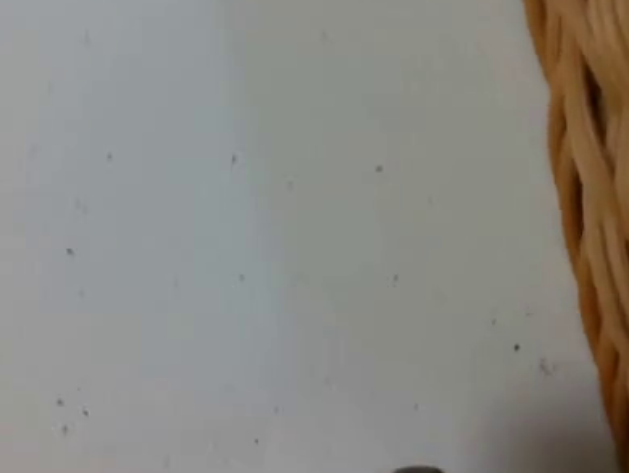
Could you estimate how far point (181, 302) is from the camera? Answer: 14.2 cm
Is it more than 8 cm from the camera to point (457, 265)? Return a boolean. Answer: true
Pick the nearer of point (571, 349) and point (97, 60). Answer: point (97, 60)
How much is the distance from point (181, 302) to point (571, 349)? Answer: 6.5 cm
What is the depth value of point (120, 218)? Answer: 13.9 cm
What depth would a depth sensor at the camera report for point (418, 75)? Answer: 15.2 cm
